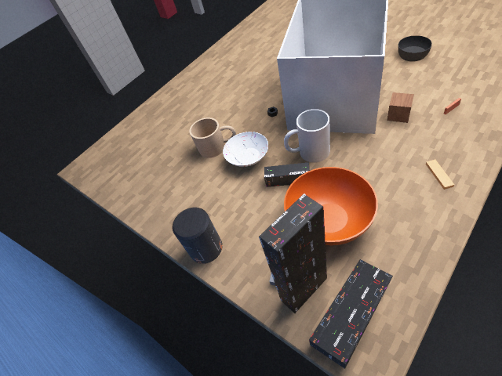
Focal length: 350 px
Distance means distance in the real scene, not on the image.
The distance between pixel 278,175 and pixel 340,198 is 14.5 cm.
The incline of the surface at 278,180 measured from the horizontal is 89 degrees.
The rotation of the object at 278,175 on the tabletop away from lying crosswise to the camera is 2 degrees.
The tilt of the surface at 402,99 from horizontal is 0 degrees.
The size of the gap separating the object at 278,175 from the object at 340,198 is 2.1 cm.
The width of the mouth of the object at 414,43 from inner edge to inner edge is 8.7 cm.
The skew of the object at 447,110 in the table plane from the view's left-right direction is 35 degrees.
